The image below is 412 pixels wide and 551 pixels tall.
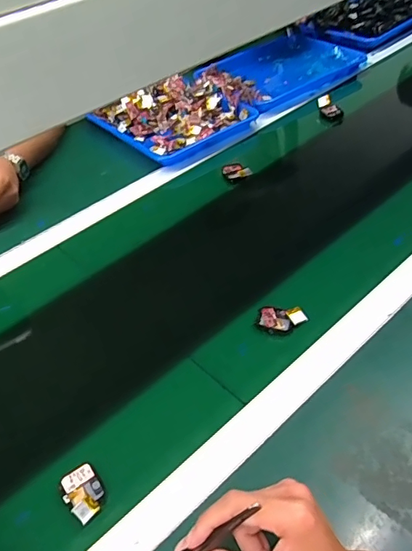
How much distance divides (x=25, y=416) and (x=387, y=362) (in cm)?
65.1

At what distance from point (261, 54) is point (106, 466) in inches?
41.28

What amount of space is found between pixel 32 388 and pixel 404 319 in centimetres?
65.9

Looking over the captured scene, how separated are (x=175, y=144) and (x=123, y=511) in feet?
2.16

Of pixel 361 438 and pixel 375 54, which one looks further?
pixel 375 54

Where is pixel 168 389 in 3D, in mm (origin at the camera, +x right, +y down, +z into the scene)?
(-44, 133, 521)

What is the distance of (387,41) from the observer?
1.18 m

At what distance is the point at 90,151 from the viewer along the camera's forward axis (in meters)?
0.90

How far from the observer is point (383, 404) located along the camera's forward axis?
1.610 feet

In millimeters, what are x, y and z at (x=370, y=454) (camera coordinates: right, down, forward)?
(165, 181, 456)

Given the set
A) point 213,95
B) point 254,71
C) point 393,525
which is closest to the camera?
point 393,525

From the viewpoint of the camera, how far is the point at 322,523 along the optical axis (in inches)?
12.69

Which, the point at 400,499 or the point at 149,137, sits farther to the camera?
the point at 149,137

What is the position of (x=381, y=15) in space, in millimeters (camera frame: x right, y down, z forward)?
(419, -620, 1202)

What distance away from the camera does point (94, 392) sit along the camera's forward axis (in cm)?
89.5

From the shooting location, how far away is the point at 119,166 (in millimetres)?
844

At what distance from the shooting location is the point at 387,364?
0.53 meters

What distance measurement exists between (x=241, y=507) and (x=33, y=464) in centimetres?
64.4

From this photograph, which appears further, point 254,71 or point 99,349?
point 254,71

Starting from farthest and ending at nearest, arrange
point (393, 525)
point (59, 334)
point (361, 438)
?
1. point (59, 334)
2. point (361, 438)
3. point (393, 525)

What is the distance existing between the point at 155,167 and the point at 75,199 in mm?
152

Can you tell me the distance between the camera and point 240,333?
1.858 ft

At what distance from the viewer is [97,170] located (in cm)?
84.2
